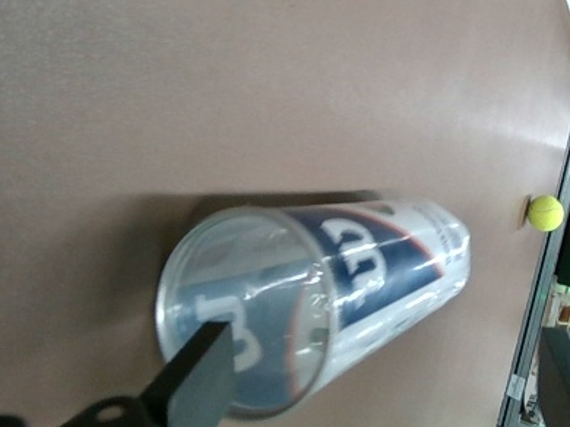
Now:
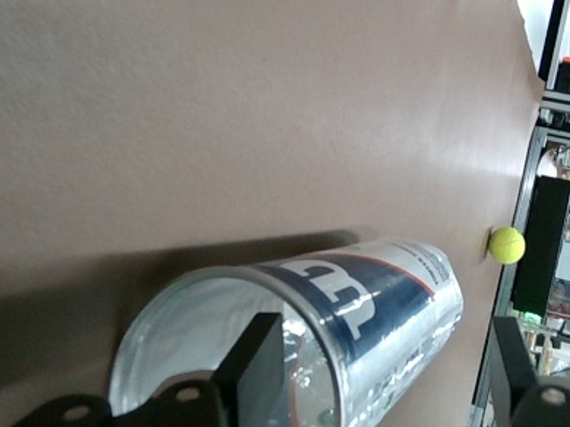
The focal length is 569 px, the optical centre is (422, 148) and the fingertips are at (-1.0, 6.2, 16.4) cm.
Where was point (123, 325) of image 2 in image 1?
[168, 246]
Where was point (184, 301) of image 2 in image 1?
[220, 226]
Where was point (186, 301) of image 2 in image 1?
[221, 226]
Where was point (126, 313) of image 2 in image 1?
[171, 237]
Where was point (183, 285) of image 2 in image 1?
[220, 219]
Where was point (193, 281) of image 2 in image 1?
[228, 217]
